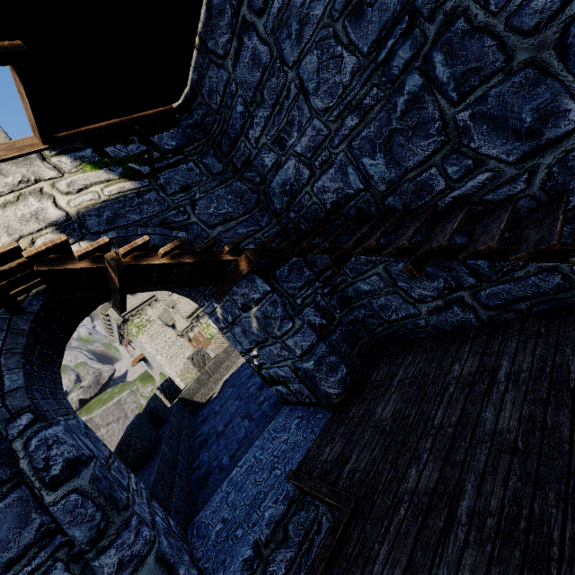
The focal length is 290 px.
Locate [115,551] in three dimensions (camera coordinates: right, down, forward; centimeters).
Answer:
(-173, 265, 289)

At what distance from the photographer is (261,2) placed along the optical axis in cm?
350

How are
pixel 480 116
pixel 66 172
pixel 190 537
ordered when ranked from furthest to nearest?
1. pixel 190 537
2. pixel 66 172
3. pixel 480 116

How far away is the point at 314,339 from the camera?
480 cm

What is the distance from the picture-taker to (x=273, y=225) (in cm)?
538

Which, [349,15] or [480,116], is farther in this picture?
[349,15]

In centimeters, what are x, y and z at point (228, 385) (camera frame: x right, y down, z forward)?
(-263, 439, 1283)

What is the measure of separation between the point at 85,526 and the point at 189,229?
3781 millimetres

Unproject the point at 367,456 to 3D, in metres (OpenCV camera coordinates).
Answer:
(0.98, 2.07, 3.52)

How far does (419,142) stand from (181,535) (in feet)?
21.0

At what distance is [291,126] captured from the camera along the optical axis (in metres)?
4.21

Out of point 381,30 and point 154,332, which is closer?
point 381,30

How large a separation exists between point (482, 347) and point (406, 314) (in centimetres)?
131

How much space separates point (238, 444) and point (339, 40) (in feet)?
24.9

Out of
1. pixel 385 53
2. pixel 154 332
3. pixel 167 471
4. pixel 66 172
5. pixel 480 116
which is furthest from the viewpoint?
pixel 154 332

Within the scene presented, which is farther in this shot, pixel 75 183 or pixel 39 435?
pixel 75 183

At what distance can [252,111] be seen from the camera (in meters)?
4.50

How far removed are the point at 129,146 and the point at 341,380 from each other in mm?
5135

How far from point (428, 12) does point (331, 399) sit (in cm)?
496

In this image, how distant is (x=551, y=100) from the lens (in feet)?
8.16

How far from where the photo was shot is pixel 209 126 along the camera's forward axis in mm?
5184

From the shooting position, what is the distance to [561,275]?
10.4ft

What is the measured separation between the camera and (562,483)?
2.04 m
